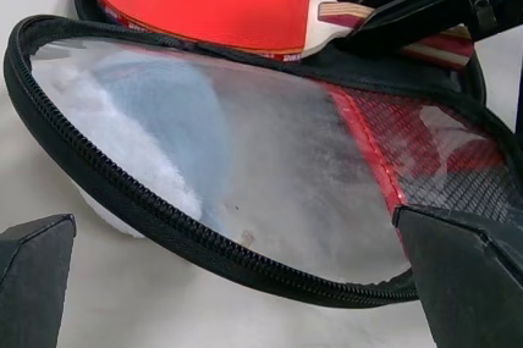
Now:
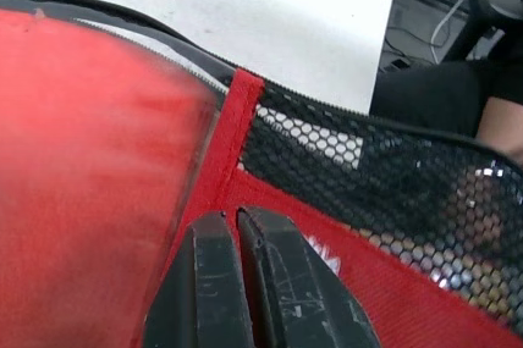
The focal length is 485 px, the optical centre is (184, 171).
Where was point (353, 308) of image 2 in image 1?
on the gripper
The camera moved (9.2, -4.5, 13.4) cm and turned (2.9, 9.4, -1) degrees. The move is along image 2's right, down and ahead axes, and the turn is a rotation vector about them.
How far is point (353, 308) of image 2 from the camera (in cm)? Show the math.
In image 1: it moves with the camera, so can't triangulate
Depth by eye ~ 6.7 cm
